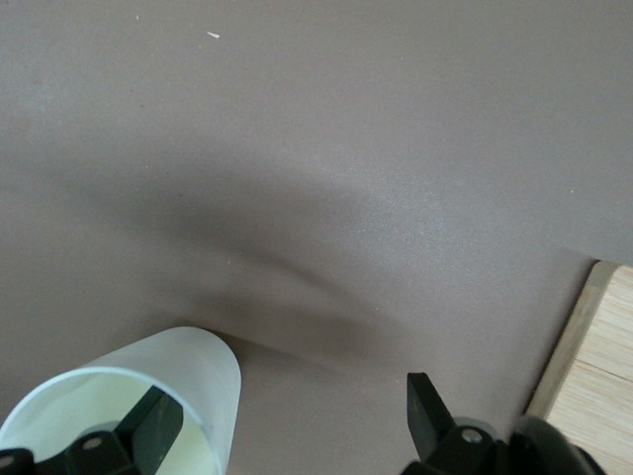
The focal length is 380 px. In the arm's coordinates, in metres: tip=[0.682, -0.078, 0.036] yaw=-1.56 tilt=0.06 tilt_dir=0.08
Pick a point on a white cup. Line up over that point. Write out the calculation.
White cup: pixel (185, 361)
Where the gripper would land: (298, 348)
Gap right in the picture: about -0.041 m
Gap up in the picture: about 0.013 m (as if seen from straight overhead; perspective puts the point's pixel below the landing spot)
Picture right, in the arm's axes = (cos(yaw), sin(yaw)) = (cos(-1.56), sin(-1.56)) = (0.011, -1.000)
Picture up, in the arm's axes = (-sin(yaw), cos(yaw)) = (1.000, 0.011)
Move = gap right * picture right + gap up * picture up = -0.041 * (0.011, -1.000) + 0.013 * (1.000, 0.011) = (0.013, 0.041) m
New position = tip + move = (0.682, -0.078) + (0.013, 0.041) = (0.695, -0.037) m
Distance to move = sqrt(0.013^2 + 0.041^2) = 0.043 m
Lined up before moving (within 0.02 m)? 0.043 >= 0.02, so no
